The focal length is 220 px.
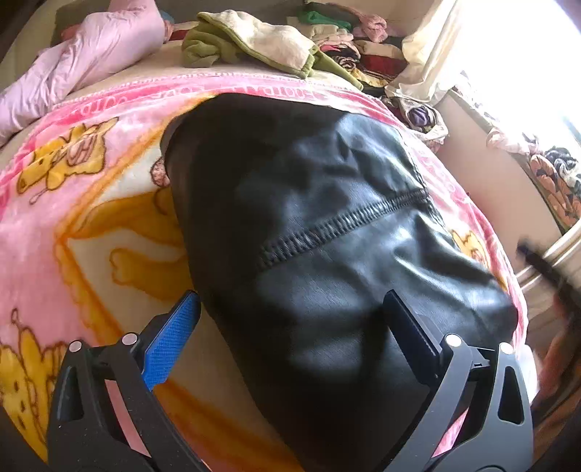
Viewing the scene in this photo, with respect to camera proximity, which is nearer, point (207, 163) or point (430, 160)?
point (207, 163)

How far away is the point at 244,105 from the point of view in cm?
13.8

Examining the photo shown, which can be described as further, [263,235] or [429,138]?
[429,138]

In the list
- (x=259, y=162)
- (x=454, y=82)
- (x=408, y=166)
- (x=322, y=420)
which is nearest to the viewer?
(x=322, y=420)

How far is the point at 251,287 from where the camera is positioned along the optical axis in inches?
3.89

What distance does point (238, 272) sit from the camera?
4.06 inches

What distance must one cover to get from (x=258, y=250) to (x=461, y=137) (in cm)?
186.8

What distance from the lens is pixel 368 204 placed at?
13.5 centimetres

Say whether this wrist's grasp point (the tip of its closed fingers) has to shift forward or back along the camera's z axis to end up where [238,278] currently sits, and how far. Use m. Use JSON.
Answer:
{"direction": "back", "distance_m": 0.028}

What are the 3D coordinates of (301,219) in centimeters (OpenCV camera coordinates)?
(0.6, -0.6, 11.3)

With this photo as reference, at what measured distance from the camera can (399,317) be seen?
0.090m

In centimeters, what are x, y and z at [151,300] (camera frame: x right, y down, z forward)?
(-11.1, 5.6, 14.9)

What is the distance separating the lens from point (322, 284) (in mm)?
103

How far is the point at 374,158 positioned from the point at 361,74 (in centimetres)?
156.7

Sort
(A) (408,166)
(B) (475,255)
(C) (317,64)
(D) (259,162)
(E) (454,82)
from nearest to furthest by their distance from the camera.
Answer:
(D) (259,162) → (A) (408,166) → (B) (475,255) → (C) (317,64) → (E) (454,82)

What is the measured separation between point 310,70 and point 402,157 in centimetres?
75.0

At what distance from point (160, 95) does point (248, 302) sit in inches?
18.25

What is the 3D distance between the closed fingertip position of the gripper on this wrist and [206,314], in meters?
0.075

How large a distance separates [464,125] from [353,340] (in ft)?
6.164

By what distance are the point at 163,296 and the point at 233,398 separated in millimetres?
96

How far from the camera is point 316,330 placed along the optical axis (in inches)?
3.65

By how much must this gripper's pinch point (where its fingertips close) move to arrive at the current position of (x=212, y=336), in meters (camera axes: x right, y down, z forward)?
(-0.058, 0.044, 0.017)

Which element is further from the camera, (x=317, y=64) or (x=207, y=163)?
(x=317, y=64)

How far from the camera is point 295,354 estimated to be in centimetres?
8.7

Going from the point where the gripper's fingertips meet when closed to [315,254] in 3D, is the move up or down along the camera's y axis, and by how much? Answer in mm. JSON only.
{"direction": "up", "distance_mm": 24}

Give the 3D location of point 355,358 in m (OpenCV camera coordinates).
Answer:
(0.031, 0.060, 0.089)

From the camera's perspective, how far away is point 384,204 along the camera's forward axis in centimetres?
14.3
